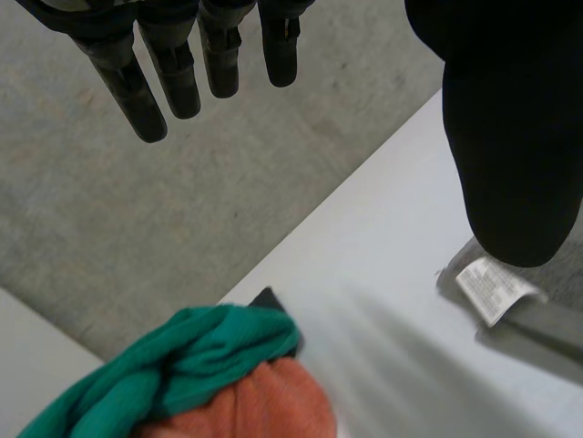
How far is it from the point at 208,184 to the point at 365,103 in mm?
345

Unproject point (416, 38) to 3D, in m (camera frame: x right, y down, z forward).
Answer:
(0.248, -0.366, 0.709)

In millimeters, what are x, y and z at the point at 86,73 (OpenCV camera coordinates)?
(-331, -239, 570)

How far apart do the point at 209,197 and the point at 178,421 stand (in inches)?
16.48

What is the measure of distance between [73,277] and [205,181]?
0.284 m

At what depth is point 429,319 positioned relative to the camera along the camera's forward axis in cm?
29.9

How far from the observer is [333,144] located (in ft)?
2.304

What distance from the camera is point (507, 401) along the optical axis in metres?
0.214

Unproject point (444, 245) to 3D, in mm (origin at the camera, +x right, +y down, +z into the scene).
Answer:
(152, 24, 355)

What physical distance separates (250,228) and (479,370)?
501 mm

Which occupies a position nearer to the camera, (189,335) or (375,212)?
(189,335)

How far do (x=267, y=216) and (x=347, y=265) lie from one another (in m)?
0.272

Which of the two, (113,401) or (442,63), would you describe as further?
(442,63)

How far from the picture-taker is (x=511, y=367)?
8.91 inches

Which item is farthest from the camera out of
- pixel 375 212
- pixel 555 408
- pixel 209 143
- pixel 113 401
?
pixel 209 143

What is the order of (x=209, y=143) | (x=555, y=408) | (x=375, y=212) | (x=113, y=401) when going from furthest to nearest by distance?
1. (x=209, y=143)
2. (x=375, y=212)
3. (x=113, y=401)
4. (x=555, y=408)

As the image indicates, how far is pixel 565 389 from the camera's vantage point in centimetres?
19.9

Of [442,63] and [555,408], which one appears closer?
[555,408]

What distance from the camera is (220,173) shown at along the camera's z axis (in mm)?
655

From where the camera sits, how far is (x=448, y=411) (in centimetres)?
23.3

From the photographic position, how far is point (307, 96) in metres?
0.672

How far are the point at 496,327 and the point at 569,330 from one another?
45 millimetres

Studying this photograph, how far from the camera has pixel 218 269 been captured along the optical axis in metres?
0.684
